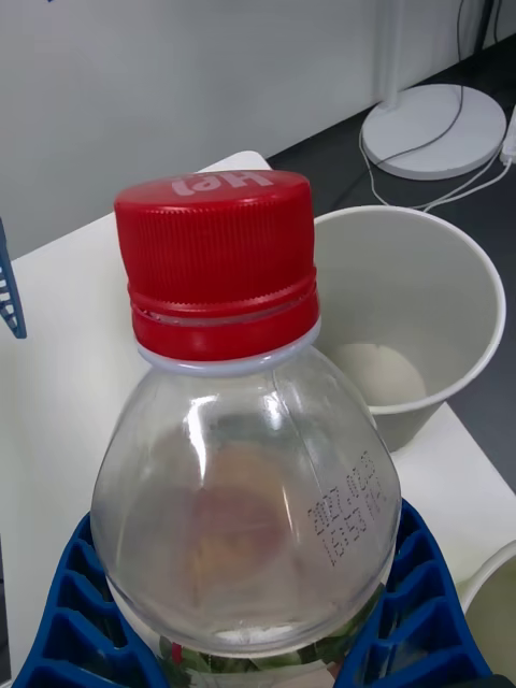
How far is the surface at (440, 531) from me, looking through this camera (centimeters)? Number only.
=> 46.3
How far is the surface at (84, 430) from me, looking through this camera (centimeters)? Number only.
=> 61.6
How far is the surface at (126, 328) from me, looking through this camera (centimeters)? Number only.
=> 69.7
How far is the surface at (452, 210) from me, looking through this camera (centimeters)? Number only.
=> 161.8
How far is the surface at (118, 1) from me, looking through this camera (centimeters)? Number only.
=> 127.1
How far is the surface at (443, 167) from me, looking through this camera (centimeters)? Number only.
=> 167.5
